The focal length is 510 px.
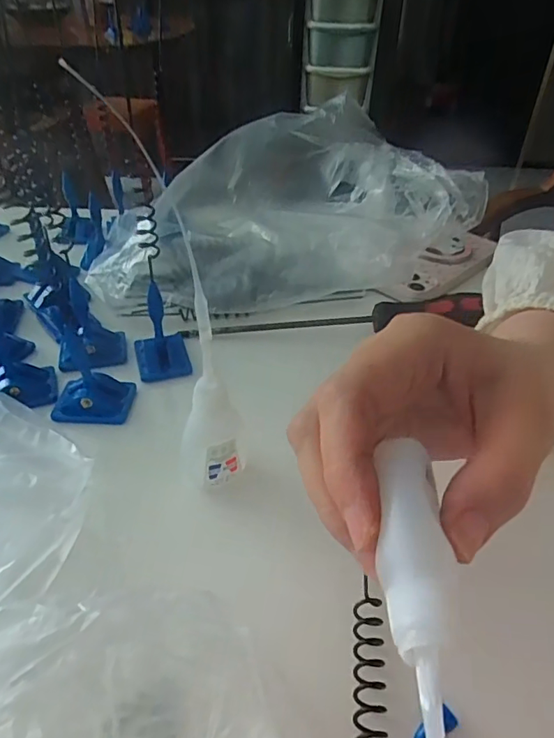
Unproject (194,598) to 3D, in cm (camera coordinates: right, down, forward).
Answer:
(-3.7, 10.2, 22.6)

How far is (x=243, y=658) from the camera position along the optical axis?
0.665ft

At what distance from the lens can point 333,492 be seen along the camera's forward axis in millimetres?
153

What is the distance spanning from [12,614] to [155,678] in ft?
0.225

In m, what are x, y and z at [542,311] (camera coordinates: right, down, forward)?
(0.144, -0.031, 0.276)

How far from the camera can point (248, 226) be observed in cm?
36.5

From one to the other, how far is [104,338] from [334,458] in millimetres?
249

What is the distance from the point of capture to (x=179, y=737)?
18.2 cm

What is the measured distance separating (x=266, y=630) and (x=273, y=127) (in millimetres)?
364

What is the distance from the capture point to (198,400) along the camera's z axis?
23.9cm

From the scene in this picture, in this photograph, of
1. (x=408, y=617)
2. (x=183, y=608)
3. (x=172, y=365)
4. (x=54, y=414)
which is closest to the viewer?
(x=408, y=617)

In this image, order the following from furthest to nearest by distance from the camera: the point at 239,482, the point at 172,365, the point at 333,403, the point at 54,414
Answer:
the point at 172,365 → the point at 54,414 → the point at 239,482 → the point at 333,403

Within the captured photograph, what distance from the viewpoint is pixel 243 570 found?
24.4 centimetres

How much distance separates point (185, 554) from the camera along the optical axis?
0.804 ft

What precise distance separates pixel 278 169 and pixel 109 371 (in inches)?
8.69

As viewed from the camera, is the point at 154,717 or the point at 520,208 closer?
the point at 154,717

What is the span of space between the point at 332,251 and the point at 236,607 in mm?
247

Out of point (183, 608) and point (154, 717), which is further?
point (183, 608)

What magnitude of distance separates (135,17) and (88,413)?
1998mm

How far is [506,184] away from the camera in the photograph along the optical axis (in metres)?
2.508

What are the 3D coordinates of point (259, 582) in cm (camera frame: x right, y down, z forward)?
(-0.8, 10.0, 24.0)

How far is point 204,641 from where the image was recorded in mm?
209
